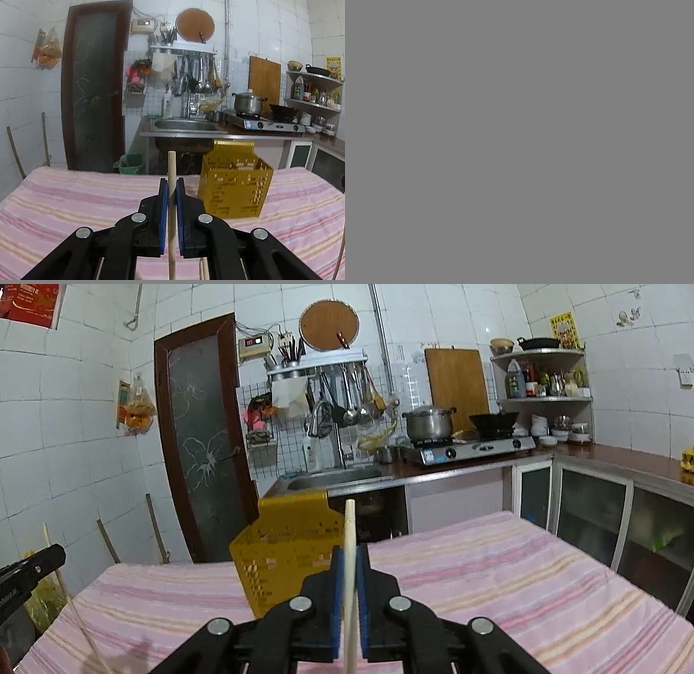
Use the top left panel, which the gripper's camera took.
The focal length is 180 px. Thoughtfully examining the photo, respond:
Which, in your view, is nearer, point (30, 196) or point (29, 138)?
point (30, 196)

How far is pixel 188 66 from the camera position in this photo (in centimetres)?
146.7

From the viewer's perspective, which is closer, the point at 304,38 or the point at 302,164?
the point at 302,164

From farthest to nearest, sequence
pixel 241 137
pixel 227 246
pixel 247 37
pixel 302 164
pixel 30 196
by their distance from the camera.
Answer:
1. pixel 247 37
2. pixel 302 164
3. pixel 241 137
4. pixel 30 196
5. pixel 227 246

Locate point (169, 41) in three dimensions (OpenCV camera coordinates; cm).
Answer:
(-2.5, -86.3, 138.6)

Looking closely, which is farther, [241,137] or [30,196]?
[241,137]

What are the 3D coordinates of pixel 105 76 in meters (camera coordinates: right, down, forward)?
(-0.614, -0.585, 1.472)

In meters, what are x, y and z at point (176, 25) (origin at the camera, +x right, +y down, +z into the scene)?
(0.034, -1.041, 1.381)

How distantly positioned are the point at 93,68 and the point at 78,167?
1.021m

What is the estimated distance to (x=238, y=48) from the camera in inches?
59.78

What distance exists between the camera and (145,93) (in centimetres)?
153.8

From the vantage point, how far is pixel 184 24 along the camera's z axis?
138.0 centimetres

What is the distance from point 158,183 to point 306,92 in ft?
6.483

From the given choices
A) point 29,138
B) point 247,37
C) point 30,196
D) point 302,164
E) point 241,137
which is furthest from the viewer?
point 247,37

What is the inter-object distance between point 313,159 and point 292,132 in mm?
364

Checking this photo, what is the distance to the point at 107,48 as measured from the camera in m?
1.397

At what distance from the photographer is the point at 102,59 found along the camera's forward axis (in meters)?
1.422

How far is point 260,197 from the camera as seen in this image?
1.153 feet

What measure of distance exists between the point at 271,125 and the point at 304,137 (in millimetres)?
398

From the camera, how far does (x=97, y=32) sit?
1.335 meters

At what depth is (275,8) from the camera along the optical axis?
1.404 meters

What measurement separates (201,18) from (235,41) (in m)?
0.414

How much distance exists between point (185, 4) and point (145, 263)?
1868 millimetres
